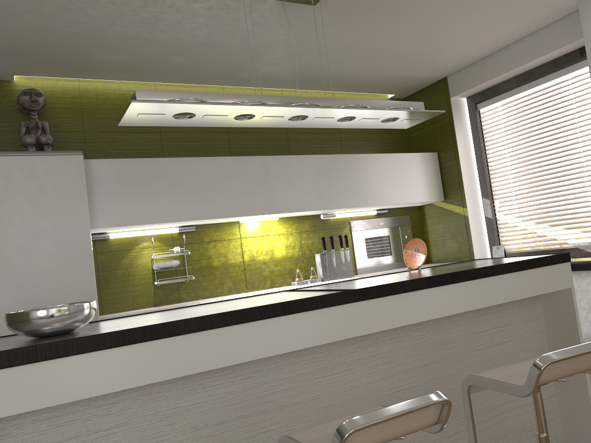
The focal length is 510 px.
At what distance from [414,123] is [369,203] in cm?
121

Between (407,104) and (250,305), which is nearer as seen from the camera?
(250,305)

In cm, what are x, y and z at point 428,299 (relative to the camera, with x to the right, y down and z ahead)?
(61, 36, 236)

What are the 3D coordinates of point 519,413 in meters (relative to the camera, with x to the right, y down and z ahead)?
(1.24, 1.06, 2.83)

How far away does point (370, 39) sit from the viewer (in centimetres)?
339

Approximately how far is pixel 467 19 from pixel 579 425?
8.26 ft

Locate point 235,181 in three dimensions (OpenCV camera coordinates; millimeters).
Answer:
(-423, -281, 3589)

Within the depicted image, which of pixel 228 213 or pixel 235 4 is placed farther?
pixel 228 213

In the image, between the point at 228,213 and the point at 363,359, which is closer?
the point at 363,359

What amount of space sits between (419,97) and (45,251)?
11.1ft

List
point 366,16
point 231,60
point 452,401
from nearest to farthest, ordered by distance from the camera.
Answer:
point 452,401 < point 366,16 < point 231,60

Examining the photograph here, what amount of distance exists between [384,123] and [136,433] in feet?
6.55

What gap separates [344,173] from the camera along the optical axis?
13.2 feet

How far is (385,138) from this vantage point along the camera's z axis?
4.71m

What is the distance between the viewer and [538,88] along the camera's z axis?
39.5 ft

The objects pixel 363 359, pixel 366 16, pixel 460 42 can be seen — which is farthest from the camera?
pixel 460 42

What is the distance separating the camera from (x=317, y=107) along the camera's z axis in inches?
95.1

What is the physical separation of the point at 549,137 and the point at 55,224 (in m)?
11.8

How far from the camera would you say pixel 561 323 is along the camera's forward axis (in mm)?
2924

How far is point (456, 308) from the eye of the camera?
244 centimetres

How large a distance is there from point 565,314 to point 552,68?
1856 millimetres

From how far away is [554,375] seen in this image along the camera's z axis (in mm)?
1841

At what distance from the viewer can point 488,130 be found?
12206mm
